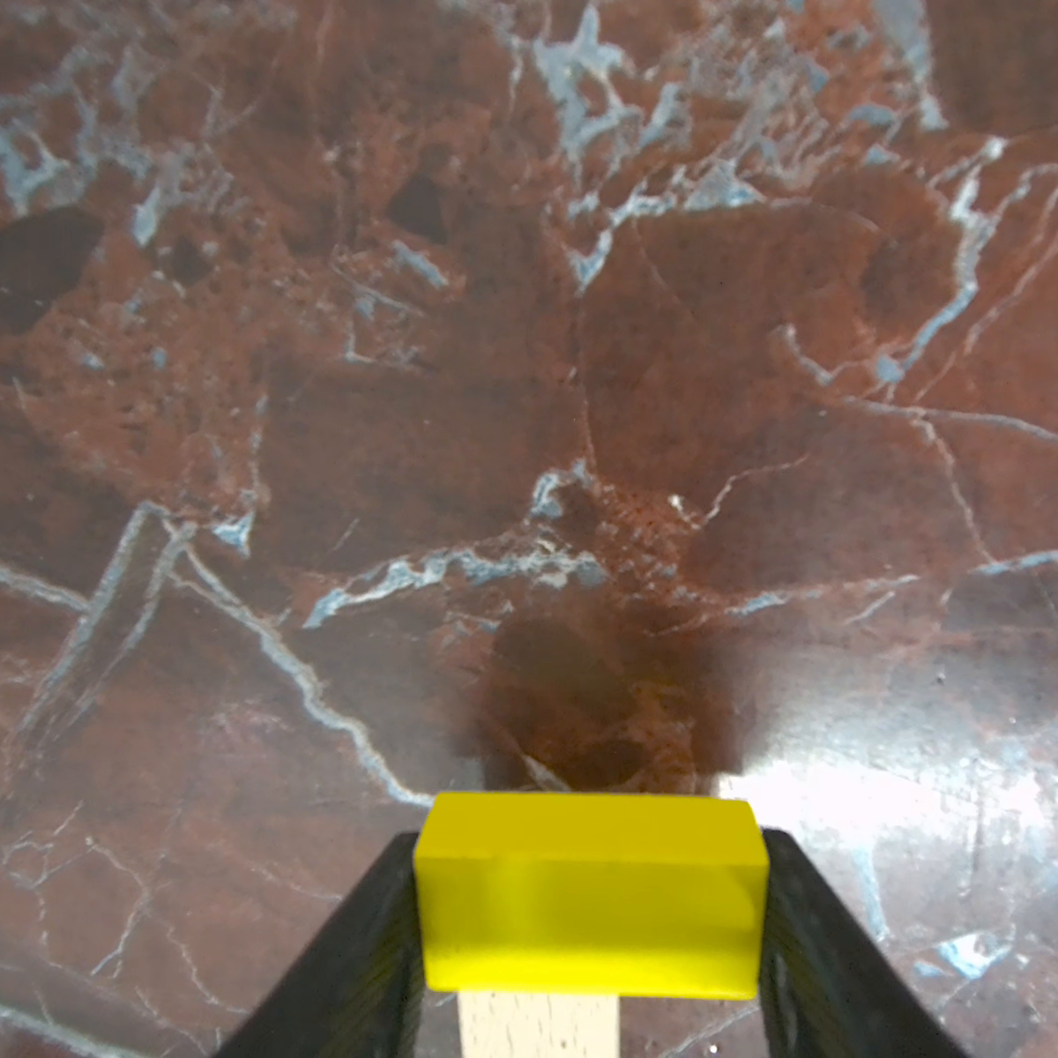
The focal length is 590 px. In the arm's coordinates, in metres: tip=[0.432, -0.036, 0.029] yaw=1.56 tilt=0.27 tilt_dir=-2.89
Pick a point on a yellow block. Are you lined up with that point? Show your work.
Yellow block: at (604, 894)
Spot straight below the gripper: (592, 862)
Error right in the image ≈ 0.002 m
Error up in the image ≈ 0.004 m
Image right, in the arm's axes = (cos(yaw), sin(yaw)) = (cos(1.56), sin(1.56)) = (0.011, 1.000)
Image up, in the arm's axes = (-sin(yaw), cos(yaw)) = (-1.000, 0.011)
Move = error right × image right + error up × image up = 0.002 × (0.011, 1.000) + 0.004 × (-1.000, 0.011) = (-0.004, 0.002) m
New position = tip + move = (0.432, -0.036) + (-0.004, 0.002) = (0.428, -0.034) m
Distance to move = √((-0.004)² + 0.002²) = 0.004 m
Lined up (within 0.02 m)? 0.004 < 0.02, so yes
